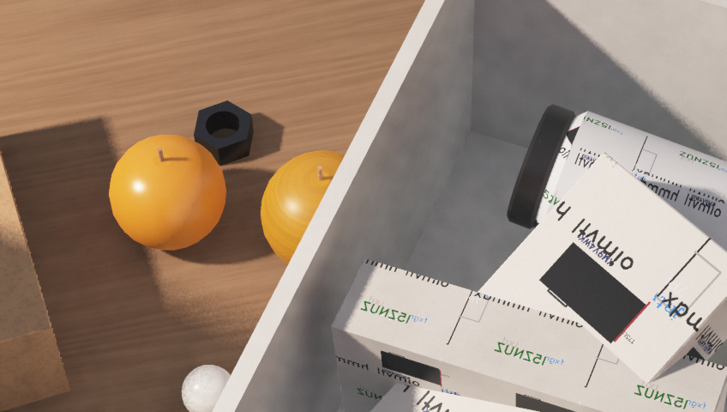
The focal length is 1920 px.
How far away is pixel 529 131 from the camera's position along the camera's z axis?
1.133 metres

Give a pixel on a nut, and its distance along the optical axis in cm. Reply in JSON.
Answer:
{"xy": [225, 120], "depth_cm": 115.9}

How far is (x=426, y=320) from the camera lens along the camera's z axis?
0.902 metres

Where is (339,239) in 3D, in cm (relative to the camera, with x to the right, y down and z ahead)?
(-1.2, 1.7, 94.1)

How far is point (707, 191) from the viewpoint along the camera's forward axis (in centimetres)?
94.9

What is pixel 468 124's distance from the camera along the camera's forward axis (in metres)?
1.143

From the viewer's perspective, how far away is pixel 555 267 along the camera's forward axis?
909 millimetres

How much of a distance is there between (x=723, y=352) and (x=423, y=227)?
0.185 metres

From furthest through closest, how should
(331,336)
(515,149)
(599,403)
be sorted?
(515,149) → (331,336) → (599,403)

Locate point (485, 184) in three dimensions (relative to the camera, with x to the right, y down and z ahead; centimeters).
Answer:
(7.2, -1.3, 113.2)

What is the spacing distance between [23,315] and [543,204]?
28.0 centimetres

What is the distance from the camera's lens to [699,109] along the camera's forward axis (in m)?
1.057

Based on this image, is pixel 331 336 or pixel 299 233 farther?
pixel 299 233

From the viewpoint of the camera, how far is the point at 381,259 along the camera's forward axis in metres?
1.038

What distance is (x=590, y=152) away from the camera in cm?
95.7

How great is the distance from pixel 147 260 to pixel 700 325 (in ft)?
1.203

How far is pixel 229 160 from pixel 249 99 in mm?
49

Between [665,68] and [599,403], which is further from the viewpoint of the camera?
[665,68]
